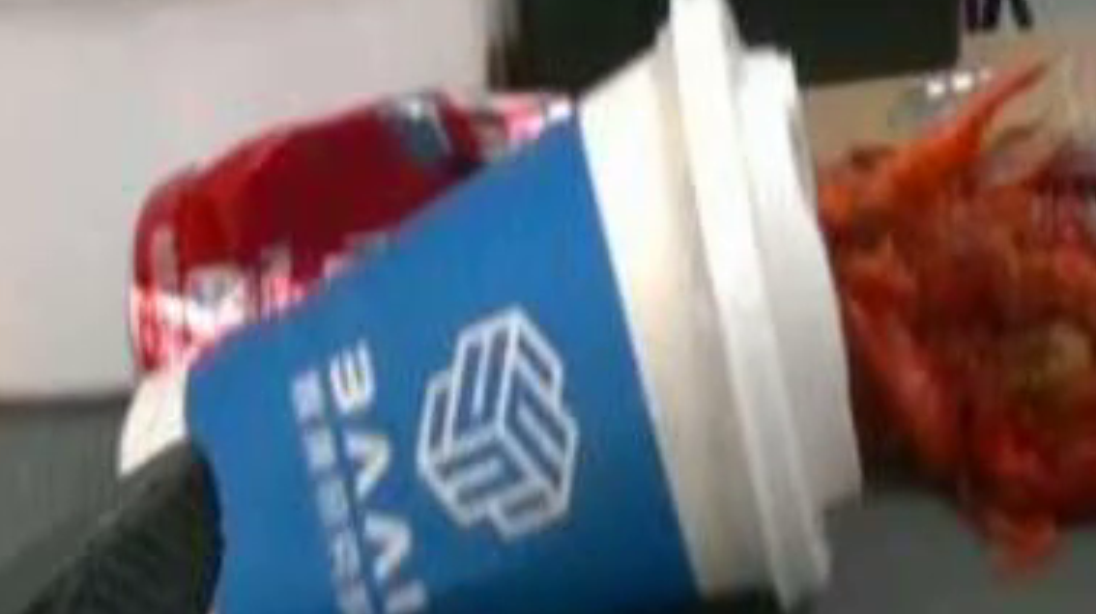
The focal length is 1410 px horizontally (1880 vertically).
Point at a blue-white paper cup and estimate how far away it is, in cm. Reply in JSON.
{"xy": [558, 421], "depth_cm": 22.3}
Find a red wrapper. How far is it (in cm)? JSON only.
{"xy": [259, 224], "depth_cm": 31.3}
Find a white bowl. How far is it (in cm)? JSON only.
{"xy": [7, 88], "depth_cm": 34.7}
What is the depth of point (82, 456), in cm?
35.8
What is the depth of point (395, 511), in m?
0.230
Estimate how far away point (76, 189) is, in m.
0.359
